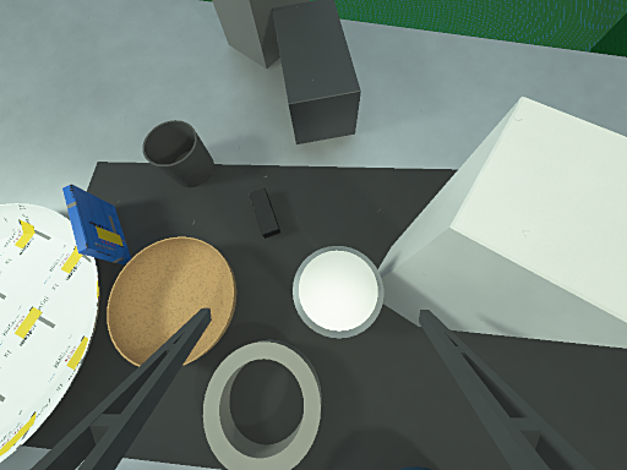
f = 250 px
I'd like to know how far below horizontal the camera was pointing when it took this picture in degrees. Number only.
72
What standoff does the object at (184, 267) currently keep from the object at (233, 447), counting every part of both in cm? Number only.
1.6
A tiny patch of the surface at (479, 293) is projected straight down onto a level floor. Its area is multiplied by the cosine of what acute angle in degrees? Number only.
90
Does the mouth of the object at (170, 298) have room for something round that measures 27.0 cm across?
Nope.
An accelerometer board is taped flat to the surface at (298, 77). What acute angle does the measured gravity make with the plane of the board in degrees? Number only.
90
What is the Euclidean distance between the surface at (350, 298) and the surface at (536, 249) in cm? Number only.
8.7
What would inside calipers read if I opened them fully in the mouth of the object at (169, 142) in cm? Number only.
5.8
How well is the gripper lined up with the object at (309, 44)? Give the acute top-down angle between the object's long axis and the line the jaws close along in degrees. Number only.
80
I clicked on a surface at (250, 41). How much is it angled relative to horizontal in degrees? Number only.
90
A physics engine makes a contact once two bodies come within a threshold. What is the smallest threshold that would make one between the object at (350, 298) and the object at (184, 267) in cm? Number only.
7.0
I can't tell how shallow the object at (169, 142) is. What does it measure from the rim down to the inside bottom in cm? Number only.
4.9
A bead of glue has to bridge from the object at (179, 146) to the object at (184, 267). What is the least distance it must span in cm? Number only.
7.7
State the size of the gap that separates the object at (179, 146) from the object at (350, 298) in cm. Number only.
19.2
